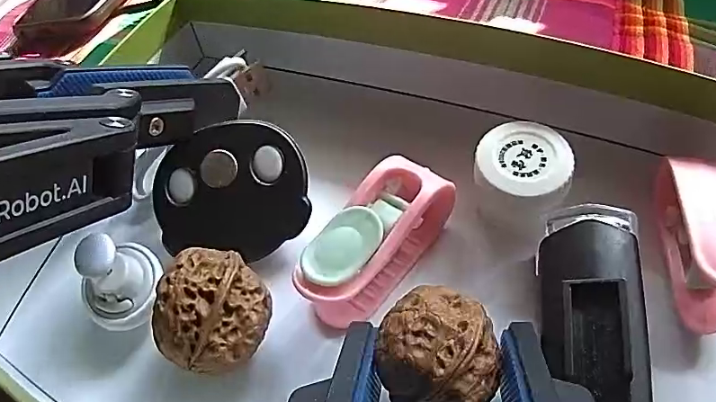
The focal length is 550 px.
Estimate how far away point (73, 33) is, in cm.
23.4
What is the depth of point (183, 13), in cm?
18.9
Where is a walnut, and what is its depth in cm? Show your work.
Location: (435, 354)
Opposite edges: (375, 356), (498, 356)
Apparent size = 498 - 375 = 123 px
Real size ≈ 2.5 cm
Depth = focal length × real size / apparent size = 550 × 2.5 / 123 = 11.2 cm
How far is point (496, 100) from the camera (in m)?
0.17
